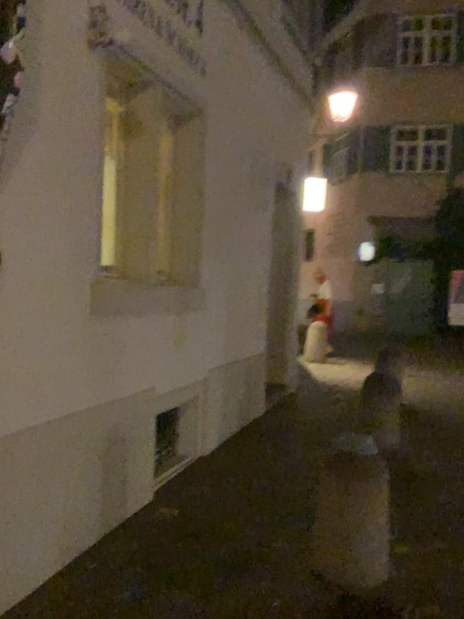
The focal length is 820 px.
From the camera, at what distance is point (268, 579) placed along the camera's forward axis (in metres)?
3.98

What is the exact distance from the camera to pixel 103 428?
437 centimetres

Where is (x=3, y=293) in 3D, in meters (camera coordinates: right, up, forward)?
(-0.92, 0.06, 3.29)

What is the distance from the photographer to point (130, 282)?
487 centimetres

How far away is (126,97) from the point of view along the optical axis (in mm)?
4886

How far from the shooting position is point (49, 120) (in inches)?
143

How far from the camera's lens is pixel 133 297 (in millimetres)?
4749

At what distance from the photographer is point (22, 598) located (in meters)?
3.51

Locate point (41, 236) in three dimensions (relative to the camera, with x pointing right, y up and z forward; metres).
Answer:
(-0.84, 0.32, 3.61)

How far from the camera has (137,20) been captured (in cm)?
468

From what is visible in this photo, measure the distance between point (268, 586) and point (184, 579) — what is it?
41cm

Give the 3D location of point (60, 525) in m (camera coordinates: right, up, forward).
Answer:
(-0.82, -1.04, 3.91)

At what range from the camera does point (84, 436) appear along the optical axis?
4142 millimetres
